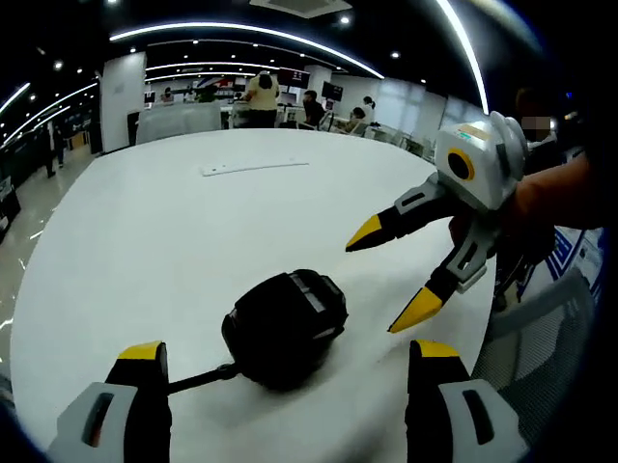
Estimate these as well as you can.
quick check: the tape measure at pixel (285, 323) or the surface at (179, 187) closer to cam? The tape measure at pixel (285, 323).
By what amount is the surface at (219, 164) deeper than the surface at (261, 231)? 7.2 in.
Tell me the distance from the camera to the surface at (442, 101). 138.2 in.
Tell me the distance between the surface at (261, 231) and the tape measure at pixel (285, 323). 7.6 in.
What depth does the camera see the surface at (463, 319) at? 8.2 in.
